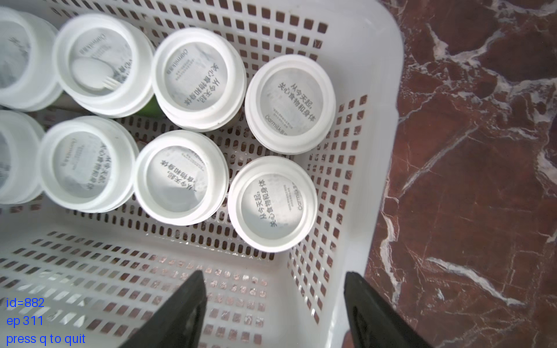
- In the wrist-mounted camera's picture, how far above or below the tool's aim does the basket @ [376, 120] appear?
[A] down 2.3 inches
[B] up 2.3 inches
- B
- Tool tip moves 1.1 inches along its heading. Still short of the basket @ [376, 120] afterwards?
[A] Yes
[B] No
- A
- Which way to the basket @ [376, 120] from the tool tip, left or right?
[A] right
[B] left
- A
